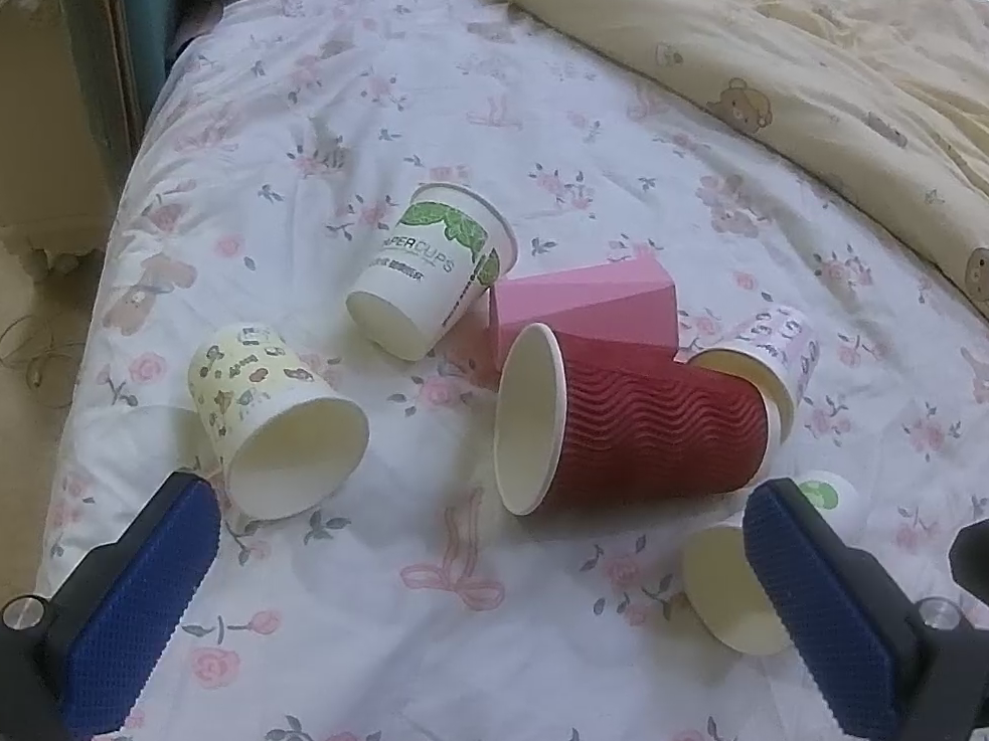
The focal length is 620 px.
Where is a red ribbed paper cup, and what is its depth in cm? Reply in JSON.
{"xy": [596, 422], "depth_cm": 24.5}
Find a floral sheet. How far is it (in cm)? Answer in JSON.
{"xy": [405, 690], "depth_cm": 21.8}
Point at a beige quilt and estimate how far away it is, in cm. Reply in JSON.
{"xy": [926, 105], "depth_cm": 60.6}
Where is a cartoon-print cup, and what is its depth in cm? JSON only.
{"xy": [283, 431], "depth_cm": 24.8}
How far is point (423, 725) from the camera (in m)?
0.209
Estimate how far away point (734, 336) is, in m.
0.318
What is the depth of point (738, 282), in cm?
43.7
